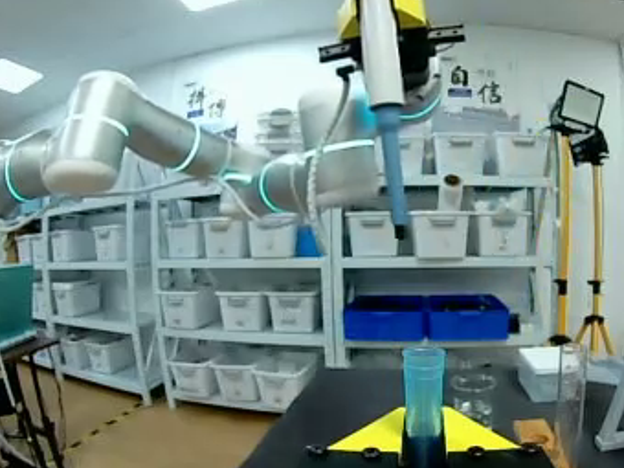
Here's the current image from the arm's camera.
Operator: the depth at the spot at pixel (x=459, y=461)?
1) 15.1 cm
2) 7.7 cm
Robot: 2
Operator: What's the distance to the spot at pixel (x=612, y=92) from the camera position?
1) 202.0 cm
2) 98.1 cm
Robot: 1
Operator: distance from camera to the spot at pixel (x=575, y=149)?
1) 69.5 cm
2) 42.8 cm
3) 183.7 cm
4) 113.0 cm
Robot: 3
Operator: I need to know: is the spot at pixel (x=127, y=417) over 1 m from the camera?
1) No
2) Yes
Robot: 2
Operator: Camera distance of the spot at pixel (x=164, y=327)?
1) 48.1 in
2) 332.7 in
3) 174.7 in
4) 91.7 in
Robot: 4
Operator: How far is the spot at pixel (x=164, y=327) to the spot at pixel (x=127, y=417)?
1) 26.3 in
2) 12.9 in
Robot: 1
